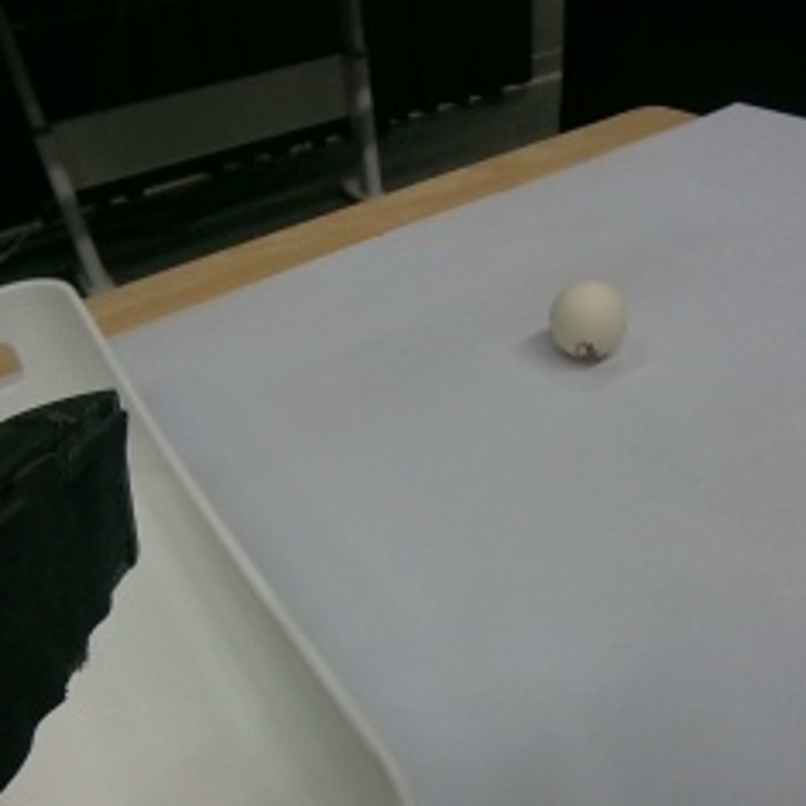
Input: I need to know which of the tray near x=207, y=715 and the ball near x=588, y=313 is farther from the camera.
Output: The ball
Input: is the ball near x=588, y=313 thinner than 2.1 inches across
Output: Yes
